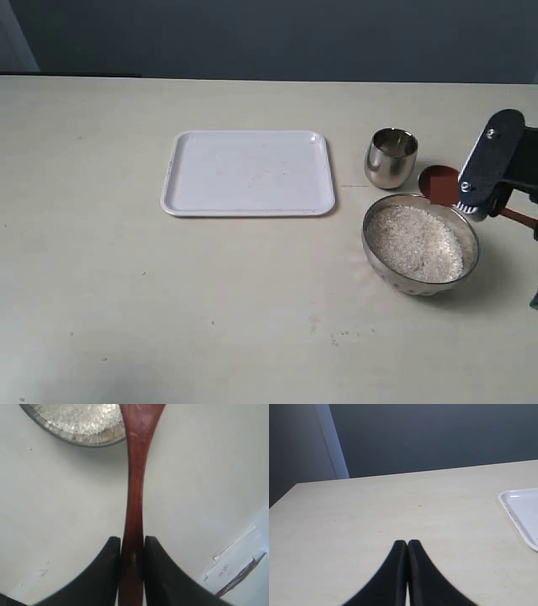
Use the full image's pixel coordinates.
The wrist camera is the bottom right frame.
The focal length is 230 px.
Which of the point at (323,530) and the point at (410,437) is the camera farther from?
point at (410,437)
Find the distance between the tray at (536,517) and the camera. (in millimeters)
438
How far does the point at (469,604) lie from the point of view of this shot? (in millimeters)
66
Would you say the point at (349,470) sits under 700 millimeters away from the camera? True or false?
False
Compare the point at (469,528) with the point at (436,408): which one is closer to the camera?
point at (469,528)
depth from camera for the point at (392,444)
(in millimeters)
871
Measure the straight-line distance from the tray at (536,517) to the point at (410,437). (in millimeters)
544
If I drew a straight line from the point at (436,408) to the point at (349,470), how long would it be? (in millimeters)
423
